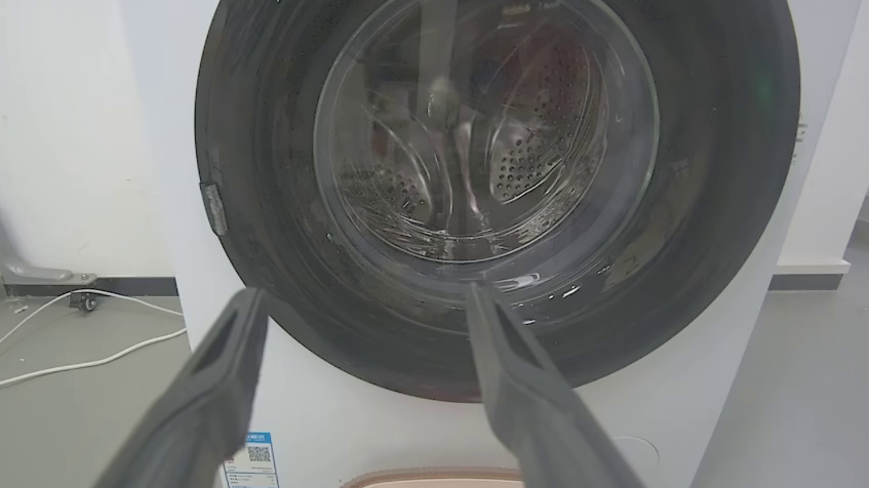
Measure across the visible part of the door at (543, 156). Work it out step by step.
Actual span ≈ 48.6 cm
Edge pixels: (197, 156), (791, 156)
Span in the image = 791 − 197 = 594 px
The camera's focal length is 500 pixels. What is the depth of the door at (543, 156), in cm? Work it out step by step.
Depth = focal length × actual span ÷ span in the image = 500 × 48.6 ÷ 594 = 40.9 cm
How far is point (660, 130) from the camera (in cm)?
42.3
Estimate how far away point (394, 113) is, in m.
0.470
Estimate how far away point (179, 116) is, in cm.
43.7
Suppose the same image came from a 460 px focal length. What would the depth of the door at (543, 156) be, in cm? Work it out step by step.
Depth = focal length × actual span ÷ span in the image = 460 × 48.6 ÷ 594 = 37.6 cm
